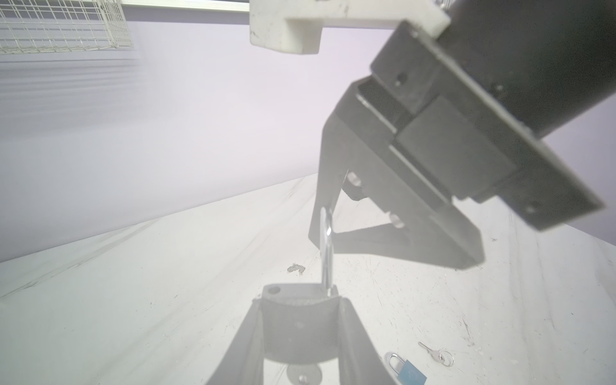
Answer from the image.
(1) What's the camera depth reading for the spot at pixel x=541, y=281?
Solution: 365 mm
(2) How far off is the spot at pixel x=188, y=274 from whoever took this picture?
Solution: 380 mm
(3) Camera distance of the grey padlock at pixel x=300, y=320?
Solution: 85 mm
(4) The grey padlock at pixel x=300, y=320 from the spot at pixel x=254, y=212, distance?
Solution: 449 mm
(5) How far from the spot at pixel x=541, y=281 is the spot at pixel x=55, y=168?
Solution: 891 mm
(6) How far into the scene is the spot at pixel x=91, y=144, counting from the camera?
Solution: 419 mm
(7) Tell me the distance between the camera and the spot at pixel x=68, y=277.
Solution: 377 mm
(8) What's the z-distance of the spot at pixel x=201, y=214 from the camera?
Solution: 514 mm
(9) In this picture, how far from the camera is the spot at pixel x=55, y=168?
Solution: 409 mm
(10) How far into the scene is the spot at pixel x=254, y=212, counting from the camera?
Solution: 519 mm
